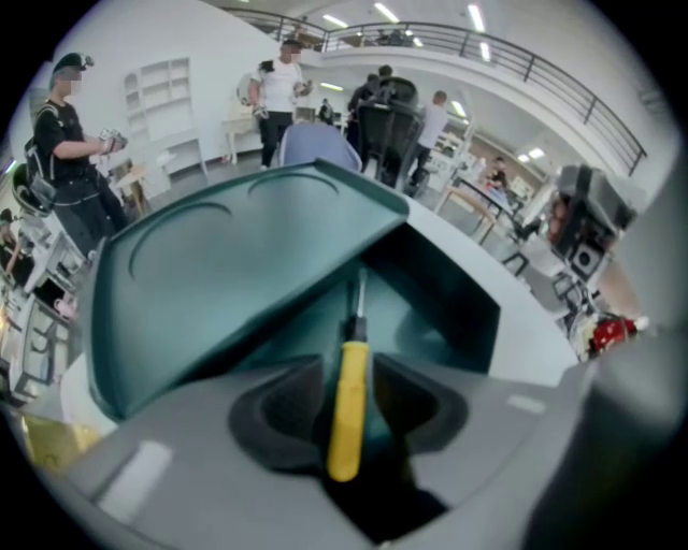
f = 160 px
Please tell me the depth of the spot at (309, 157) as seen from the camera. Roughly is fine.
roughly 63 centimetres
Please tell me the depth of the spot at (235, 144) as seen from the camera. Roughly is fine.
roughly 211 centimetres
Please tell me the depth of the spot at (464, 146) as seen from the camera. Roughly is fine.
roughly 220 centimetres
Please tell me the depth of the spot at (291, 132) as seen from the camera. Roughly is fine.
roughly 54 centimetres
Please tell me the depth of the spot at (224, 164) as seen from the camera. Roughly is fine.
roughly 205 centimetres
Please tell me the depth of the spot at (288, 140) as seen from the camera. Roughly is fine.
roughly 54 centimetres
